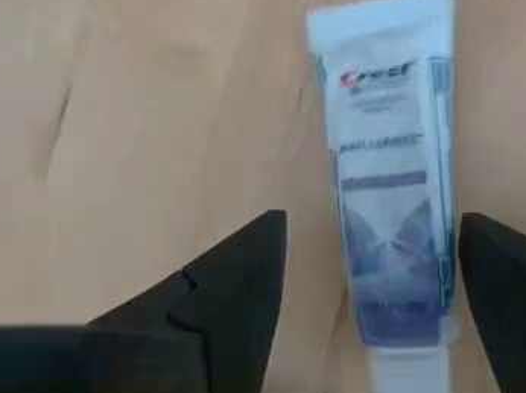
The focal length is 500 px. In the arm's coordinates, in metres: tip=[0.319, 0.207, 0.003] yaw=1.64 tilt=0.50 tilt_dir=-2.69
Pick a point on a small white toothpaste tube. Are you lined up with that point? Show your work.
Small white toothpaste tube: pixel (379, 38)
Going straight down, the gripper lands at: (384, 228)
Gap right in the image ≈ 0.001 m
Gap up in the image ≈ 0.040 m
Image right, in the arm's axes = (cos(yaw), sin(yaw)) = (cos(1.64), sin(1.64)) = (-0.069, 0.998)
Image up, in the arm's axes = (-sin(yaw), cos(yaw)) = (-0.998, -0.069)
Move = gap right × image right + gap up × image up = 0.001 × (-0.069, 0.998) + 0.040 × (-0.998, -0.069) = (-0.040, -0.002) m
New position = tip + move = (0.319, 0.207) + (-0.040, -0.002) = (0.279, 0.205) m
Length of the move = √((-0.040)² + (-0.002)²) = 0.040 m
Lined up (within 0.02 m)? 0.040 ≥ 0.02, so no
